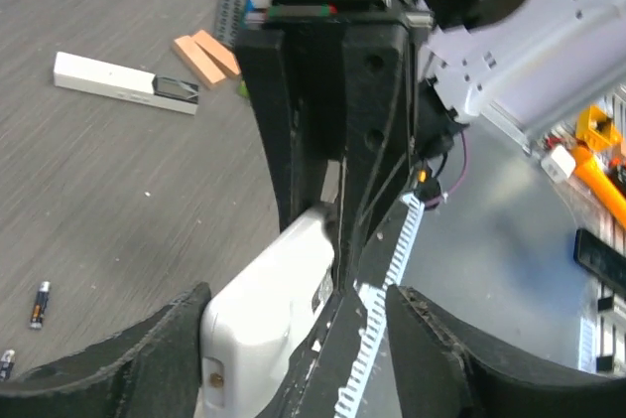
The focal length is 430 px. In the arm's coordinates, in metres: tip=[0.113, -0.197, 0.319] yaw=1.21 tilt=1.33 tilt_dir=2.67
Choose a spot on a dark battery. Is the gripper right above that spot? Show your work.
Dark battery: pixel (40, 305)
Spot straight below the gripper: (296, 292)
Error right in the picture ≈ -0.121 m
Error up in the picture ≈ 0.056 m, ignoring height (the point only appears below the landing spot because of the viewpoint)
Picture right, in the arm's axes = (cos(yaw), sin(yaw)) = (cos(1.21), sin(1.21)) = (0.353, 0.936)
Picture up, in the arm's axes = (-sin(yaw), cos(yaw)) = (-0.936, 0.353)
Move = error right * picture right + error up * picture up = -0.121 * (0.353, 0.936) + 0.056 * (-0.936, 0.353) = (-0.095, -0.093) m
Target = tip + move = (0.113, -0.197) + (-0.095, -0.093) = (0.018, -0.290) m
Distance to move = sqrt((-0.095)^2 + (-0.093)^2) = 0.133 m
Lined up (within 0.02 m)? 0.133 >= 0.02, so no
